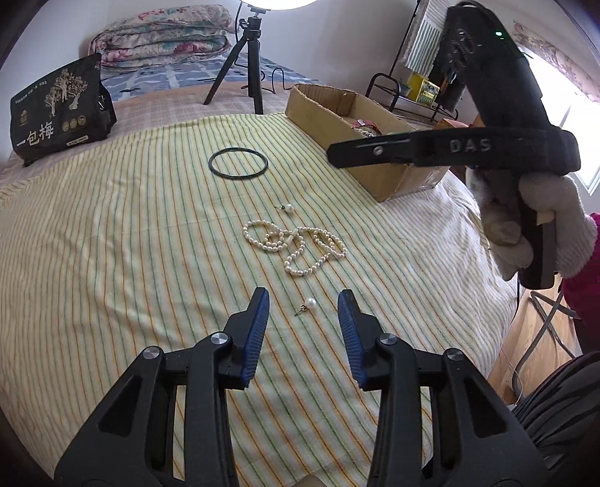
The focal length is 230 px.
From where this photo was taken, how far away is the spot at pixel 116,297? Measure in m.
It's about 0.126 metres away.
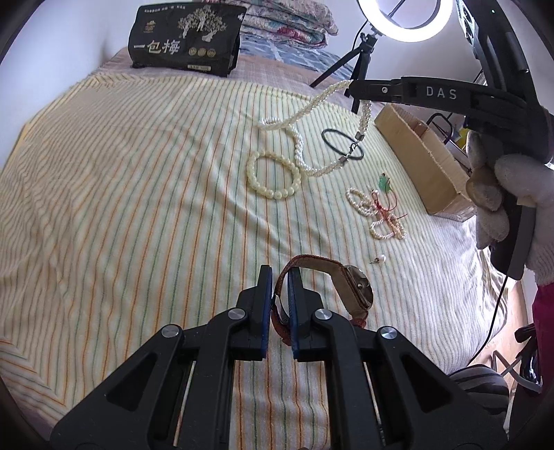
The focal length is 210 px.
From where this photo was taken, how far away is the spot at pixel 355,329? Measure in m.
It's about 0.067 metres away.
